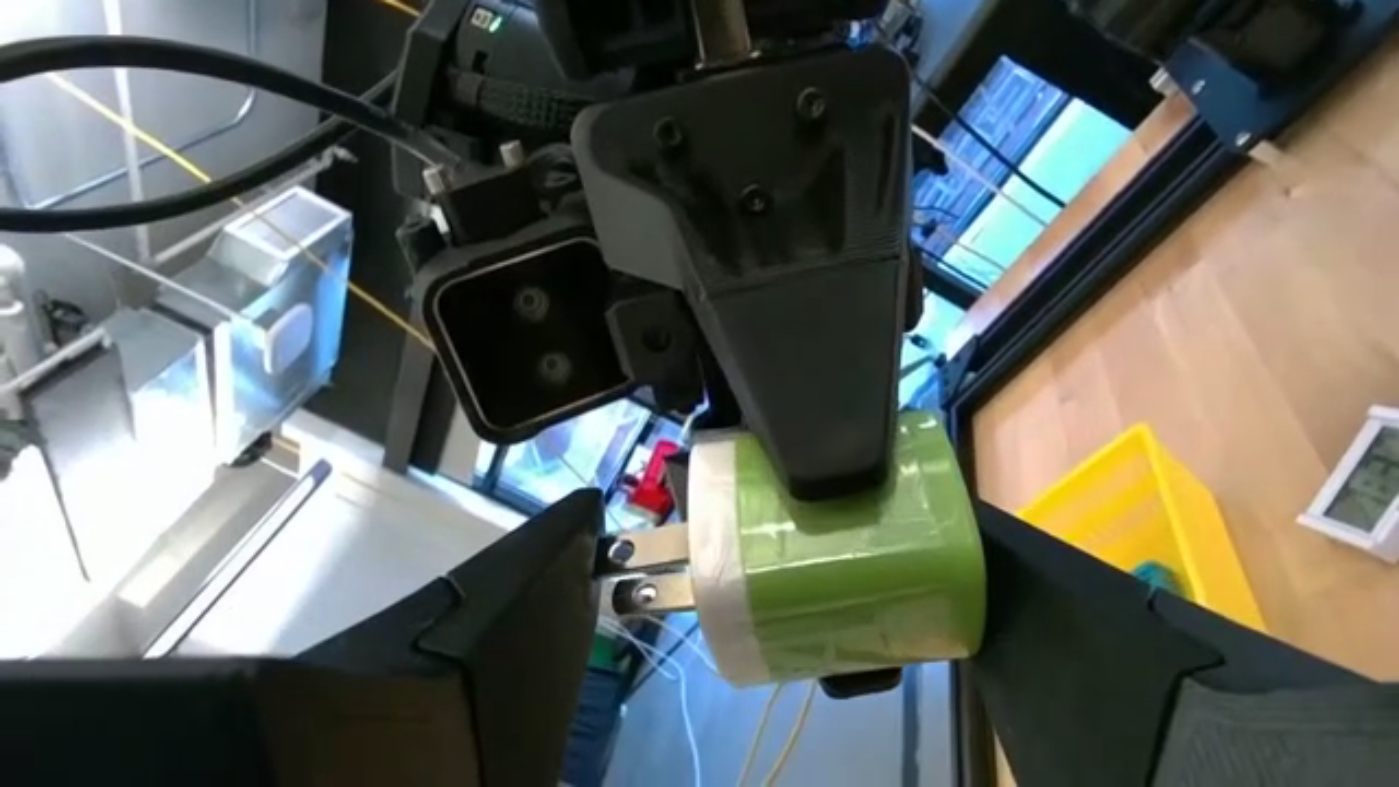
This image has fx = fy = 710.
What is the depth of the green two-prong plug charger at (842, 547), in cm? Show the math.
Actual span ≈ 3.5 cm
Edges: (691, 568), (977, 529)
Span in the image = √((977 − 691)² + (568 − 529)²) = 289 px
Depth = focal length × actual span / span in the image = 710 × 3.5 / 289 = 8.6 cm
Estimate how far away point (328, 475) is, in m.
4.156
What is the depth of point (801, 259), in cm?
10.7
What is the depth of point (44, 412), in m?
2.497
